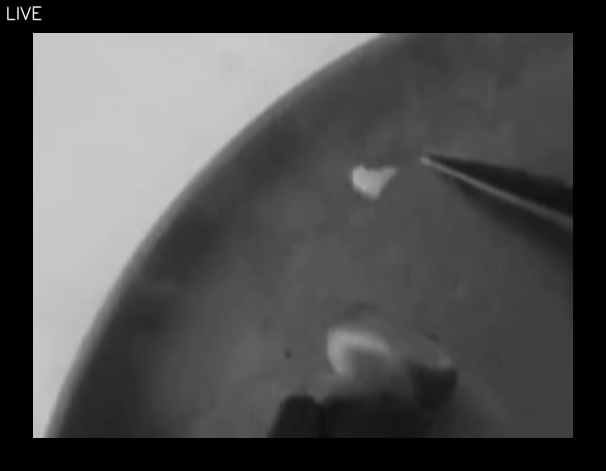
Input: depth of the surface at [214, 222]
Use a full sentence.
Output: Measured from the camera, the surface at [214, 222] is 17.8 cm away.
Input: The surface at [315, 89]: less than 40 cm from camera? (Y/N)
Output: Y.
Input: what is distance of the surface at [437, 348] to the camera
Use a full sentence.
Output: The estimated depth of the surface at [437, 348] from the camera is 16.0 cm.
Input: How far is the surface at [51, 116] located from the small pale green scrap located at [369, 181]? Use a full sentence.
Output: In the real scene, the surface at [51, 116] and the small pale green scrap located at [369, 181] are separated by 8.8 cm, point to point.
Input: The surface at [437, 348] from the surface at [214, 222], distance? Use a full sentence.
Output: Measured point to point, the surface at [437, 348] and the surface at [214, 222] are 5.9 cm apart.
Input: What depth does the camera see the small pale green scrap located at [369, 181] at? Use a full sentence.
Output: Looking through the camera, the small pale green scrap located at [369, 181] is about 17.7 cm away.
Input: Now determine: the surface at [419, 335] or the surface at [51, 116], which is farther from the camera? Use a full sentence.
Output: Of the surface at [419, 335] and the surface at [51, 116], the one sitting further away is the surface at [51, 116].
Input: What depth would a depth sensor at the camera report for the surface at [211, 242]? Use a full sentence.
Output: Along the camera's viewing axis, the surface at [211, 242] is 17.6 cm out.
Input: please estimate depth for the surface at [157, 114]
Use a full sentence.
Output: By my estimate, the surface at [157, 114] is 19.7 cm from the camera.
